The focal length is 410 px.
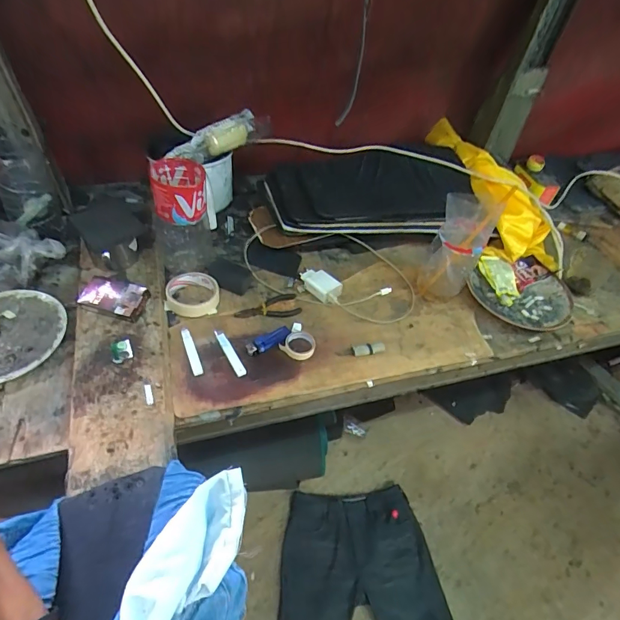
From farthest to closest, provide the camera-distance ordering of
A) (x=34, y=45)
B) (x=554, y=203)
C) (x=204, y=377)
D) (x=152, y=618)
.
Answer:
1. (x=554, y=203)
2. (x=34, y=45)
3. (x=204, y=377)
4. (x=152, y=618)

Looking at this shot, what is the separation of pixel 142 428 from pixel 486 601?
116.4cm

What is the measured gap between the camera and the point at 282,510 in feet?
4.046

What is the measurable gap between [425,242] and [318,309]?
1.015ft

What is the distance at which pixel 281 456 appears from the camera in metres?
1.198

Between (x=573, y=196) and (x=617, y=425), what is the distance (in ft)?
3.256

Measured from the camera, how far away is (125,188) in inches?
33.53

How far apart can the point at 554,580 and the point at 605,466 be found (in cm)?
46.8

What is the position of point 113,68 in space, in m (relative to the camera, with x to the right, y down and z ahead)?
(-0.324, -0.399, 0.674)

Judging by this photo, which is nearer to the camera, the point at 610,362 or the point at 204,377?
the point at 204,377

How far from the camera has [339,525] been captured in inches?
48.17

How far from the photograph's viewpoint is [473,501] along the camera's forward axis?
1.328m

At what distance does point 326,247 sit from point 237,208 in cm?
22.5

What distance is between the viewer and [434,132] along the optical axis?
1001mm

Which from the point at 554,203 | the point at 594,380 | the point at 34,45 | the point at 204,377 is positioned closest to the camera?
the point at 204,377

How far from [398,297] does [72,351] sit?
55.9 centimetres

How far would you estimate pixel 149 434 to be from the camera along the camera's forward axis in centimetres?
53.7

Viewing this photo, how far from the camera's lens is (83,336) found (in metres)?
0.623

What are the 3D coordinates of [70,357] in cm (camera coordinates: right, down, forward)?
(-36.0, 7.1, 61.4)

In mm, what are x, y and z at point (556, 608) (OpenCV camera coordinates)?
(709, 860, 1176)

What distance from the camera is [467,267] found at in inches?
28.03

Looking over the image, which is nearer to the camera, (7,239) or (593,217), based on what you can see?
(7,239)

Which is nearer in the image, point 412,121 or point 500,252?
point 500,252
